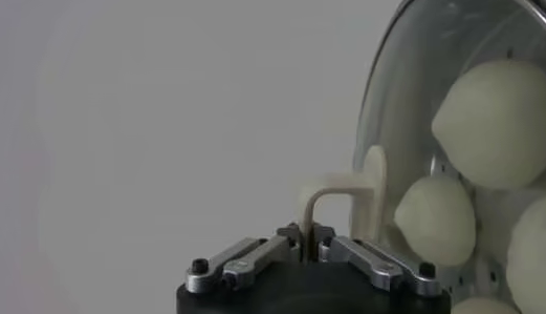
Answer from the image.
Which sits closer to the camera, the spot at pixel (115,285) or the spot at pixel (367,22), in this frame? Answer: The spot at pixel (367,22).
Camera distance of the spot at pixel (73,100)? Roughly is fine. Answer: 0.51 m.
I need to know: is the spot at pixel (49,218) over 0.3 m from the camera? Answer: Yes.
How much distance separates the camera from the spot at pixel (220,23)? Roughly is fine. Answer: 0.47 m.
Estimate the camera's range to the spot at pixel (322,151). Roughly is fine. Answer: 0.51 m.
